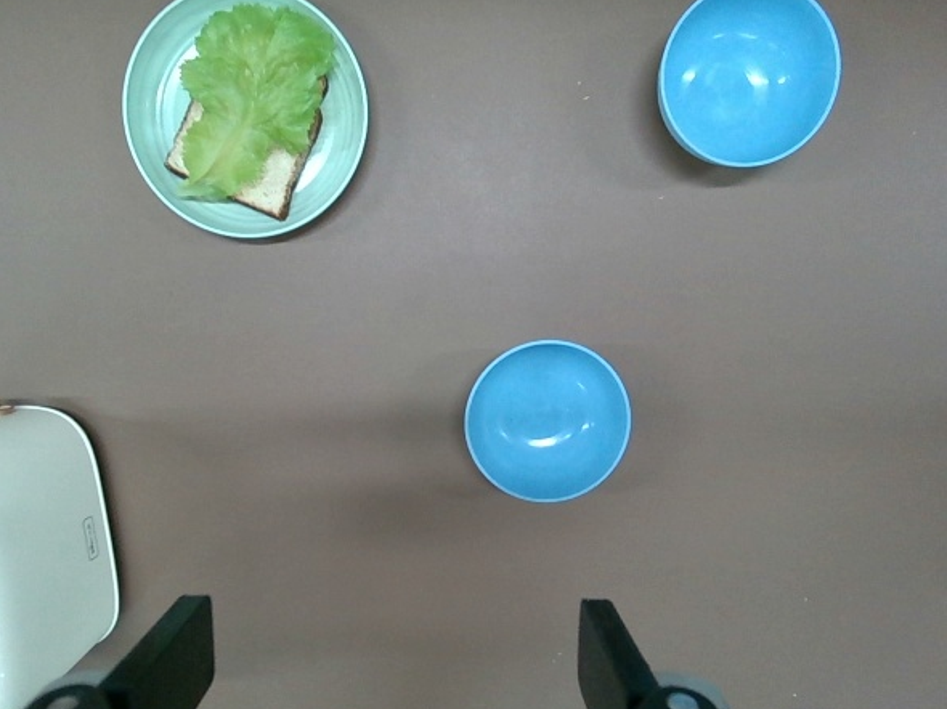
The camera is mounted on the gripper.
### Compute the depth of the toaster seen at (18, 562) in camera coordinates.
0.442m

### Estimate the left/right move needed to align the gripper with the toaster seen at (18, 562).
0.291m left

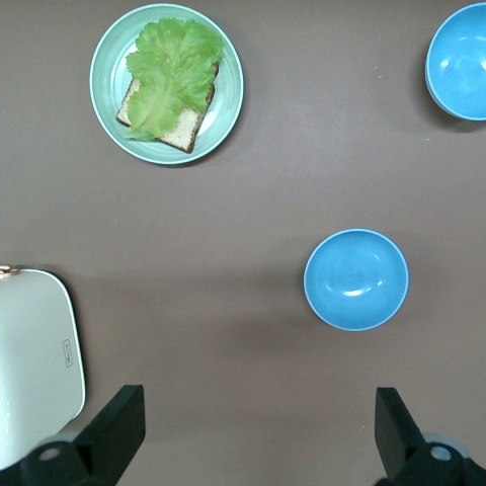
### Compute the depth of the toaster seen at (21, 367) in camera coordinates.
0.442m

### Estimate the left/right move needed to align the gripper with the toaster seen at (21, 367).
0.291m left

